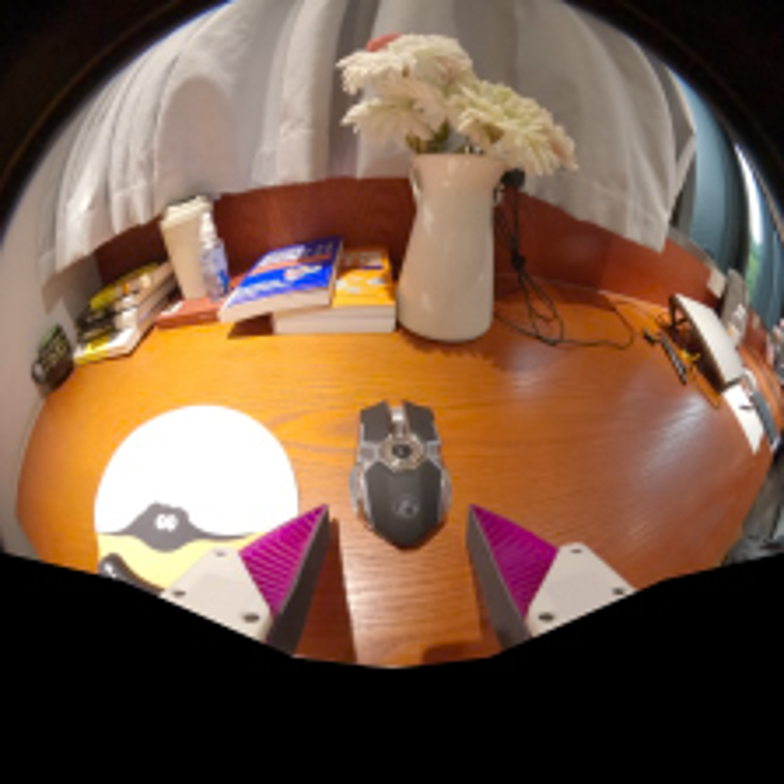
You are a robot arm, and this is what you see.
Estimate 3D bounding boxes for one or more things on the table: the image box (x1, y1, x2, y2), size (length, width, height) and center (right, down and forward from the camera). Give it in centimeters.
- black computer mouse: [350, 402, 452, 550], [11.0, 6.8, 3.8], [0.6, 5.7, 21.6] cm

